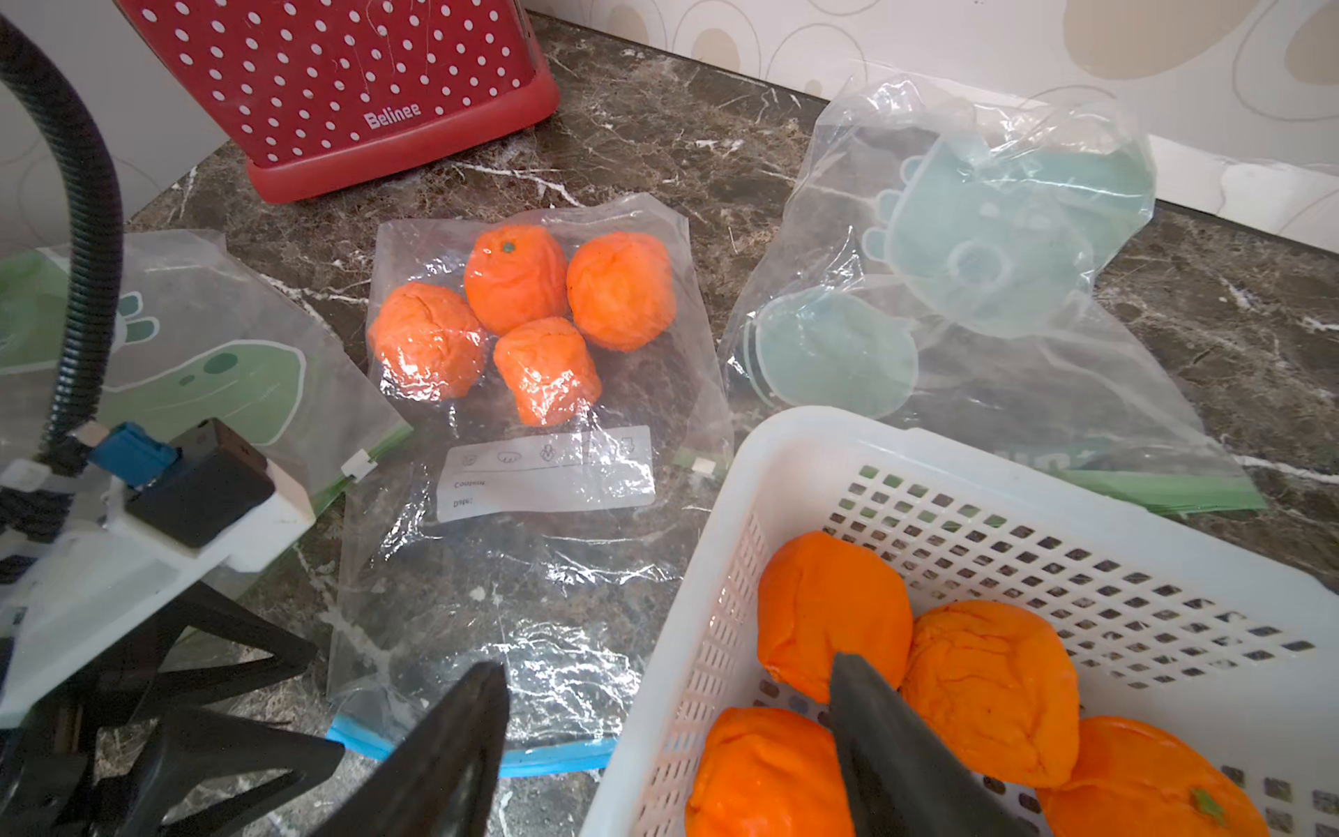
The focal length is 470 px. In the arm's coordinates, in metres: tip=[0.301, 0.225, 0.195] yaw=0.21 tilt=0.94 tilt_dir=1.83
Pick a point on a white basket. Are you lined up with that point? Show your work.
White basket: at (941, 461)
Going straight down, the gripper lands at: (684, 680)
Gap right in the picture: about 0.106 m
Gap up in the picture: about 0.075 m
Picture right, in the arm's axes = (cos(yaw), sin(yaw)) = (cos(0.21), sin(0.21)) = (0.978, 0.208)
Picture up, in the arm's axes = (-sin(yaw), cos(yaw)) = (-0.208, 0.978)
Move = gap right * picture right + gap up * picture up = 0.106 * (0.978, 0.208) + 0.075 * (-0.208, 0.978) = (0.088, 0.095) m
New position = tip + move = (0.301, 0.225) + (0.088, 0.095) = (0.389, 0.320) m
Length of the move = sqrt(0.088^2 + 0.095^2) = 0.129 m
Lined up (within 0.02 m)? 0.129 >= 0.02, so no
